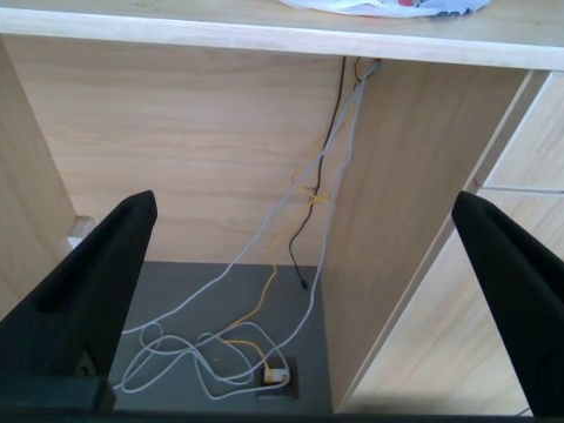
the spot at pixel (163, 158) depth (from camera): 991 mm
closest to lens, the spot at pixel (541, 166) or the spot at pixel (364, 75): the spot at pixel (541, 166)
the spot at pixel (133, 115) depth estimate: 909 mm
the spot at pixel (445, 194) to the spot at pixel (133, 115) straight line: 702 mm
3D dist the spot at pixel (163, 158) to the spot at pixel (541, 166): 806 mm
